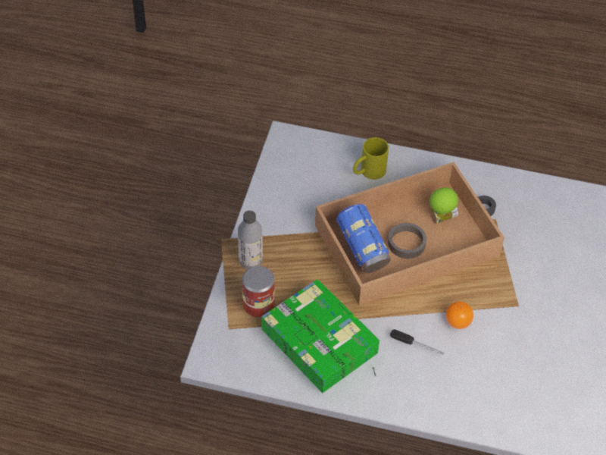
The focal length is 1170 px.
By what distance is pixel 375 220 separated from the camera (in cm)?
292.6

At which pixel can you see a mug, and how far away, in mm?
(373, 158), 2950 mm

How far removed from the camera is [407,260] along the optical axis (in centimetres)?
285.1

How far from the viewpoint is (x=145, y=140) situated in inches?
162.46

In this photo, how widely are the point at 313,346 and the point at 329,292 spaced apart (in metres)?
0.153

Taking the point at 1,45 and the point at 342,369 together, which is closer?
the point at 342,369

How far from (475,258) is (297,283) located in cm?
43.4

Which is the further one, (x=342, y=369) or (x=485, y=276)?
(x=485, y=276)

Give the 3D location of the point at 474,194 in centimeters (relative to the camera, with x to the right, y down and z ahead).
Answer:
(42.3, -8.1, 289.0)

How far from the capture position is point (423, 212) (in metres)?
2.944

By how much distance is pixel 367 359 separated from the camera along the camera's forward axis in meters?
2.670

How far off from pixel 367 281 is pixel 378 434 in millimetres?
790

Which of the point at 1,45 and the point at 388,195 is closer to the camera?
the point at 388,195

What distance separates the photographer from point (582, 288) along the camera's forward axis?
2.815 m

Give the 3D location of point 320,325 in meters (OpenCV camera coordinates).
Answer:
(0.039, 0.223, 2.665)

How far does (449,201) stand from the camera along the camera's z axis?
2849 millimetres

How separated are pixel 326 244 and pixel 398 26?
1.863 metres

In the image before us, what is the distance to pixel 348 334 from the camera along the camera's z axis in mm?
2653

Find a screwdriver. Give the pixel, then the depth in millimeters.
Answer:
[409,340], 2693 millimeters
